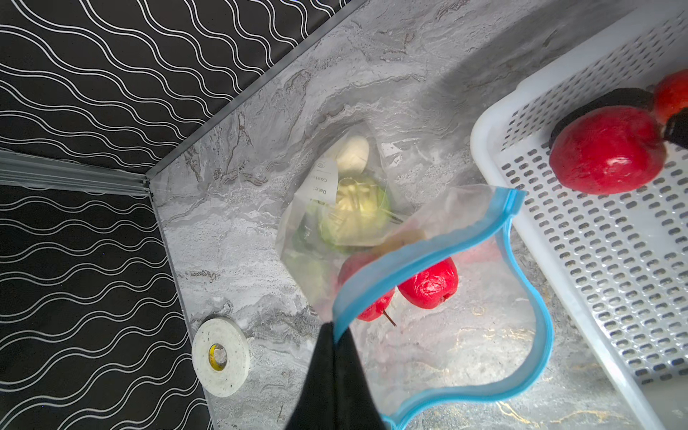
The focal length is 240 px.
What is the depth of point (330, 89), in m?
0.399
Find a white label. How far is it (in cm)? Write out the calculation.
Pixel: (319, 187)
Edges: (315, 199), (326, 157)
Apparent size = sqrt((326 - 315)**2 + (199 - 157)**2) = 43 px
Actual size ~ 6.1 cm
Depth = focal length * actual size / apparent size = 240 * 6.1 / 43 = 34.0 cm
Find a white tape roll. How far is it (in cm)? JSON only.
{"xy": [220, 373], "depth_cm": 41.3}
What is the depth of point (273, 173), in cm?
42.2
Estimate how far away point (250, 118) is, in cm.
44.8
